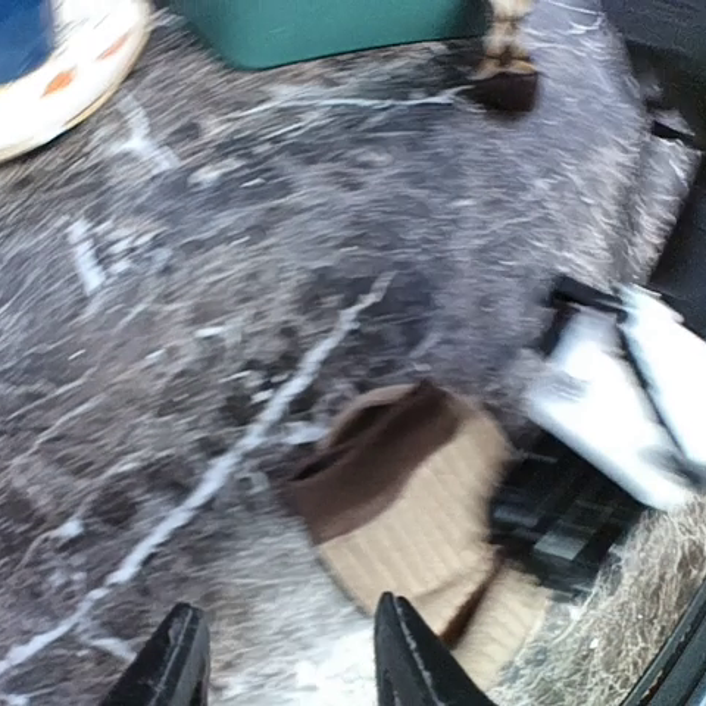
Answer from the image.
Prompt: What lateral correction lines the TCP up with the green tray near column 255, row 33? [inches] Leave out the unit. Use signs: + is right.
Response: -0.7

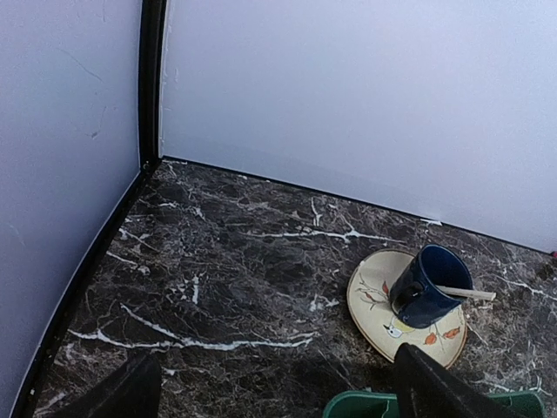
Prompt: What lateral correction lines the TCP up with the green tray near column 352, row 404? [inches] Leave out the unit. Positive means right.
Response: 2.7

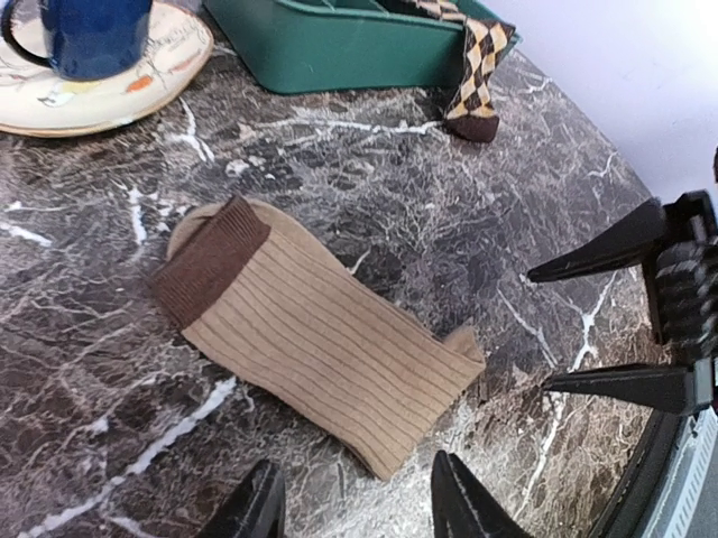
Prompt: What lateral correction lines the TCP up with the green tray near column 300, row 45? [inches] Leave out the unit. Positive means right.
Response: -1.5

